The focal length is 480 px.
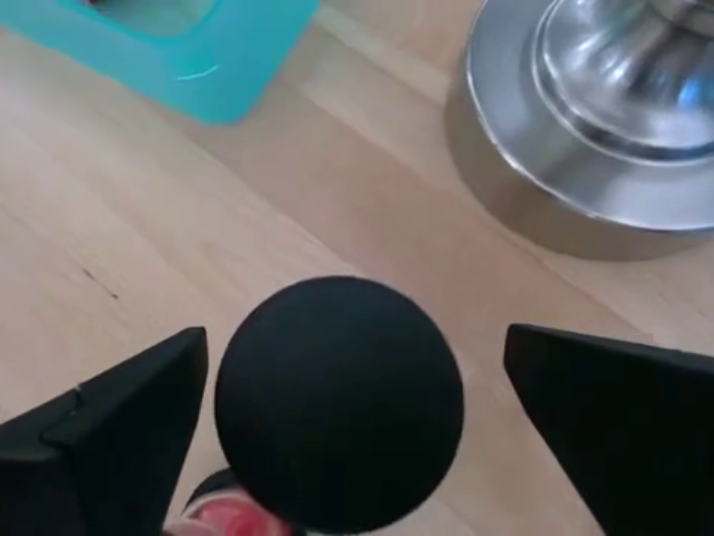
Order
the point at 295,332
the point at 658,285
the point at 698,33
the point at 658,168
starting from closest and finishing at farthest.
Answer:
the point at 295,332, the point at 698,33, the point at 658,168, the point at 658,285

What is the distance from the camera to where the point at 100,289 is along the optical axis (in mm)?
199

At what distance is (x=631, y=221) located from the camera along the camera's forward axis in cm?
16.6

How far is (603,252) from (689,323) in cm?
4.1

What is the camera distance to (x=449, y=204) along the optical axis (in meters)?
0.203

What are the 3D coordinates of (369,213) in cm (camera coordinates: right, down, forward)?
(0.5, -2.3, 20.3)

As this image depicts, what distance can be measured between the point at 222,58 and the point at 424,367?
14.1 centimetres

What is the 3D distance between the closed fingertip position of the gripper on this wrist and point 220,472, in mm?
104

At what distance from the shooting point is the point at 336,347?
0.302ft

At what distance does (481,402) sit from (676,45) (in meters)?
0.128

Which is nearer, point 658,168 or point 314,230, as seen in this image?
point 658,168

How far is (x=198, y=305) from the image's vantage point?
0.196 meters

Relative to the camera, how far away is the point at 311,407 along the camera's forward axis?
89 mm

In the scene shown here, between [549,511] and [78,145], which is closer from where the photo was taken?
[549,511]

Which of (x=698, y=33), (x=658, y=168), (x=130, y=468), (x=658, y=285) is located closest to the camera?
(x=130, y=468)

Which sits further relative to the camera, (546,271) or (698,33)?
(546,271)

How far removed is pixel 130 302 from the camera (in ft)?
0.648

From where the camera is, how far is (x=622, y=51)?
6.14 inches

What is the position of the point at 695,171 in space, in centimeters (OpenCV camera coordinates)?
(10.9, -3.1, 16.4)

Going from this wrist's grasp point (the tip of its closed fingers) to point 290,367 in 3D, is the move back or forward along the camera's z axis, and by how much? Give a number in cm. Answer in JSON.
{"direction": "back", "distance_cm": 1.9}

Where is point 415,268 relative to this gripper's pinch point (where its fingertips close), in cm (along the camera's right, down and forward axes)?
(2.2, -1.8, 8.7)

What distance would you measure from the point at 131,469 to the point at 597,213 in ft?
0.514

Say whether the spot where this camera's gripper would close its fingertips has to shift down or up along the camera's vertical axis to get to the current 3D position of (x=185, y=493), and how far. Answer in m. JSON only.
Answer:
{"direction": "down", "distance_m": 0.067}

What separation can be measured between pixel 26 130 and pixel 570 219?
244 millimetres

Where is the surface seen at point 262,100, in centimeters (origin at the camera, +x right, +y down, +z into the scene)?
(-4.4, -7.7, 21.9)

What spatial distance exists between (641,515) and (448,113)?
16.6cm

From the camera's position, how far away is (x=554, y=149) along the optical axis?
0.558 ft
